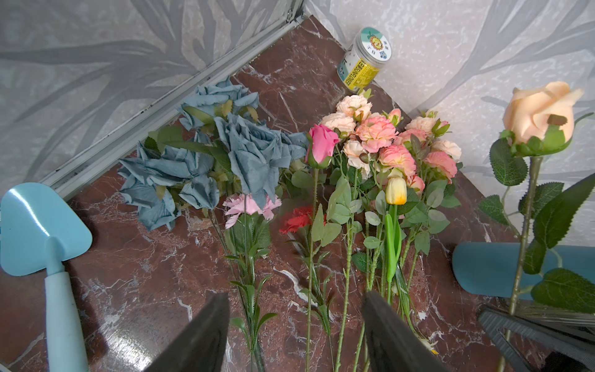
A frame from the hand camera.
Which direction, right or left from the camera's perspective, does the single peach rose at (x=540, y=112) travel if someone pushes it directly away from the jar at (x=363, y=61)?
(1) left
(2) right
2
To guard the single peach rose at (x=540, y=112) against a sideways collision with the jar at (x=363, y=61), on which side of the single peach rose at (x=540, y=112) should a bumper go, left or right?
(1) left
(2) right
1
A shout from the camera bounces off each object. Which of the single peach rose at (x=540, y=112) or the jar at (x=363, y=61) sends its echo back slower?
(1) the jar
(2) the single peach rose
1
